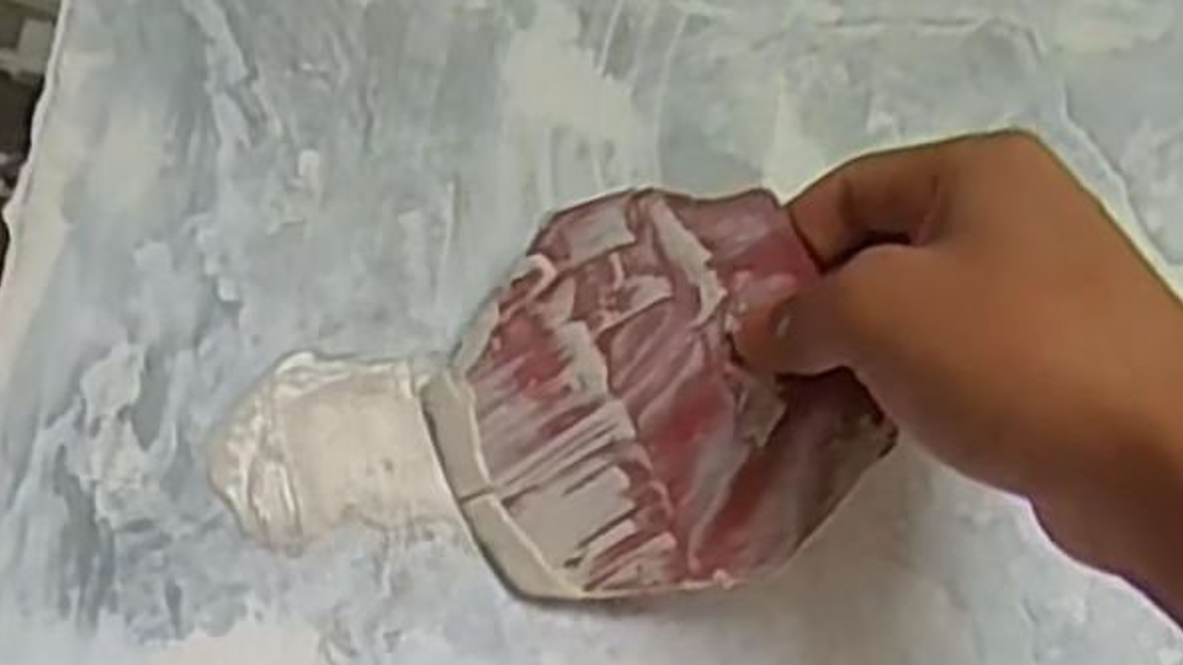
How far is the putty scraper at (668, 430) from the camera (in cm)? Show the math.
Opposite edges: (427, 424), (893, 424)
True span ≈ 11.4 cm
Span in the image = 893 − 427 = 466 px
Focal length ≈ 1490 px
Depth = focal length × true span ÷ span in the image = 1490 × 11.4 ÷ 466 = 36.5 cm
